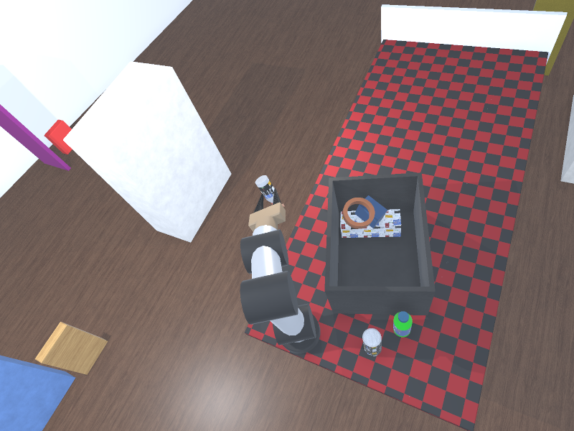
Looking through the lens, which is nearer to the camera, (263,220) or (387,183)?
(263,220)

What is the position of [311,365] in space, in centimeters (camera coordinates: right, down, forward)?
(12.3, 76.7, 195.2)

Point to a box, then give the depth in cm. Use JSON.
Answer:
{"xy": [380, 230], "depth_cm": 134.5}

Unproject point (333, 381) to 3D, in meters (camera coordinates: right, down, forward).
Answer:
(0.232, 0.818, 1.893)

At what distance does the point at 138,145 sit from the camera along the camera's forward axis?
190.0 centimetres

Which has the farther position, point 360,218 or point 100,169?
point 100,169

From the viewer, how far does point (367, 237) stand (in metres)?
1.397

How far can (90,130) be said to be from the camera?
1838 millimetres

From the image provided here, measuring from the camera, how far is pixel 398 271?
130.7 centimetres

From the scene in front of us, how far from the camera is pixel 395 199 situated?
135.5 centimetres

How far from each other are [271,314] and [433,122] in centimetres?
115.6

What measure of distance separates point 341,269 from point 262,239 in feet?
1.329

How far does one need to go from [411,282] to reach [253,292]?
63.5 cm

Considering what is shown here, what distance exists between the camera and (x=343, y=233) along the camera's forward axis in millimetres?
1387

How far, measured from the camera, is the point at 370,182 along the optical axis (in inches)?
50.40

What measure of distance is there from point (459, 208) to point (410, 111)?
51.8 cm

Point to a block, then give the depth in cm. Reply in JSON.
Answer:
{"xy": [365, 213], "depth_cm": 129.3}

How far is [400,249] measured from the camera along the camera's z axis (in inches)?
52.96

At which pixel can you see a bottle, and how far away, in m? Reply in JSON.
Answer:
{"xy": [402, 324], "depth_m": 1.111}

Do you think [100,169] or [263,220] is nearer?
[263,220]
